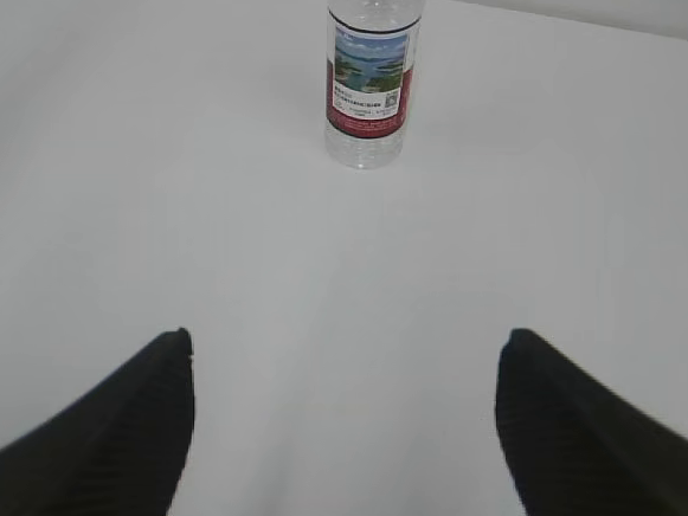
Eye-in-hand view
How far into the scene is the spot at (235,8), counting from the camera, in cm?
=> 56.8 centimetres
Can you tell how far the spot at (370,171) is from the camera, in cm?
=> 45.3 centimetres
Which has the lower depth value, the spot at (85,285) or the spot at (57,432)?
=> the spot at (57,432)
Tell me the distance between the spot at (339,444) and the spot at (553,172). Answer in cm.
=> 27.5 centimetres
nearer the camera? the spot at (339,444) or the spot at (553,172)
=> the spot at (339,444)
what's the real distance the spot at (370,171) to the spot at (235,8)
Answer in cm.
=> 24.9 centimetres
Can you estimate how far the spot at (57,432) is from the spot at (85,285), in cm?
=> 32.6 centimetres
